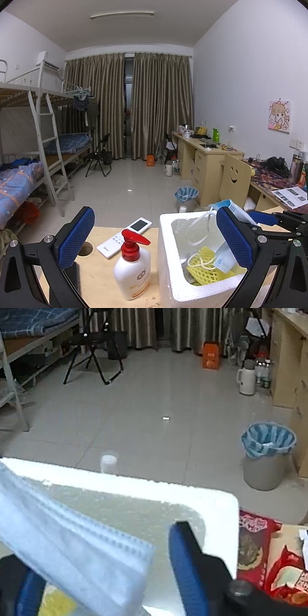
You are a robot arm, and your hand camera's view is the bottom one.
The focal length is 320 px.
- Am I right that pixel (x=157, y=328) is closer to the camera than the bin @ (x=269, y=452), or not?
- nope
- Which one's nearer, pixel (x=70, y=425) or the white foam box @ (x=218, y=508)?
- the white foam box @ (x=218, y=508)
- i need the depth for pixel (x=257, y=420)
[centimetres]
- about 213.2 centimetres
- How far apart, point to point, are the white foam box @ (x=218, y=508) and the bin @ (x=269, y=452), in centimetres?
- about 132.2 centimetres
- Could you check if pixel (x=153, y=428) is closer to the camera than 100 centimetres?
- nope
